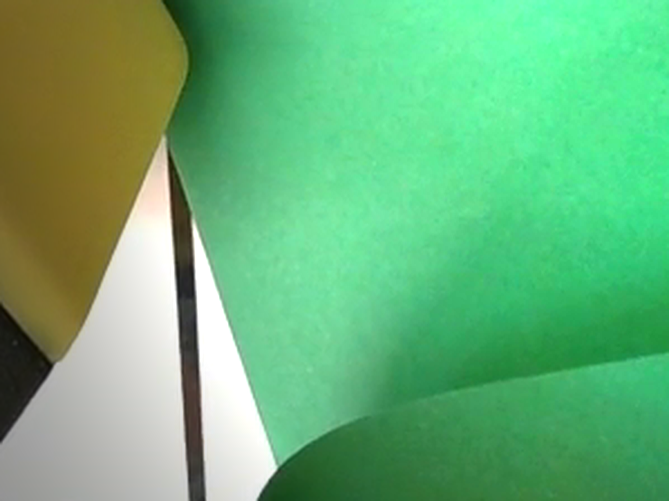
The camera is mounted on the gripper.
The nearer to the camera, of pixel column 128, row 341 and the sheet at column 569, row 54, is the sheet at column 569, row 54.
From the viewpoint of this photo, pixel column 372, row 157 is 8.9 centimetres away.
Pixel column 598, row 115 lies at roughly 7.4 centimetres from the camera.
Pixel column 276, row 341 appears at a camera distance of 10.8 centimetres.
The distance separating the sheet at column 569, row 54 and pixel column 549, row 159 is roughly 0.9 centimetres.
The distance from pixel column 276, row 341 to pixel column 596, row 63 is 5.1 centimetres.
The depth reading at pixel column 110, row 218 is 8.3 centimetres.
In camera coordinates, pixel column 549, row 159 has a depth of 7.8 centimetres.
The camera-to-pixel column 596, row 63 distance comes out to 7.3 centimetres.
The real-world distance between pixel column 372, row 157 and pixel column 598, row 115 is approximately 2.3 centimetres.
